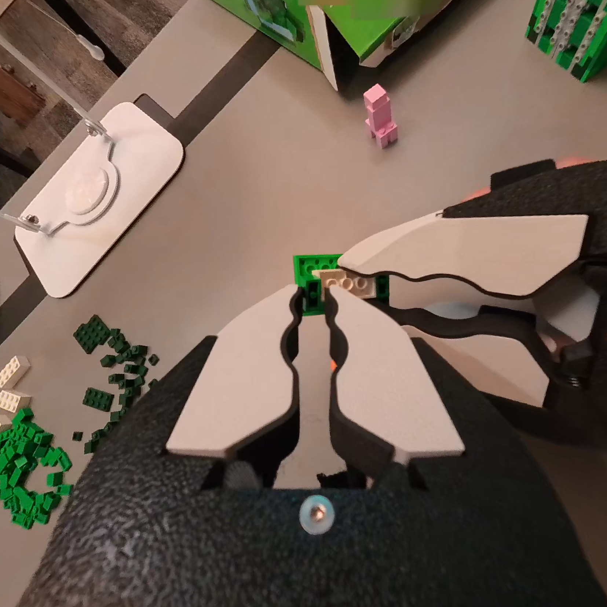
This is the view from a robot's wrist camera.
camera to the built green model located at (587, 14) distance pls
A. 7.5 inches
B. 13.4 inches
Answer:
A
Looking from the camera, how much further away is the green box located at (278, 6) than the small green brick assembly located at (310, 267)?
A. 4.7 inches
B. 2.4 inches
Answer:
A
From the camera, how far is the surface at (132, 424)?
A. 1.3 inches
B. 2.7 inches
Answer:
B
Give me the depth of the surface at (540, 204).
A. 7.6 inches
B. 1.6 inches
C. 3.5 inches
D. 16.5 inches
Answer:
C
Give me the range from the camera to the surface at (515, 46).
A. 9.3 inches
B. 4.7 inches
C. 2.4 inches
Answer:
A
Quick one: the surface at (188, 416) or the surface at (33, 357), which is farther out from the camera?
A. the surface at (188, 416)
B. the surface at (33, 357)
Answer:
B
How far are the surface at (132, 424) and the built green model located at (587, 14) from each other?
A. 13.2 inches
B. 6.5 inches
C. 9.3 inches
Answer:
A
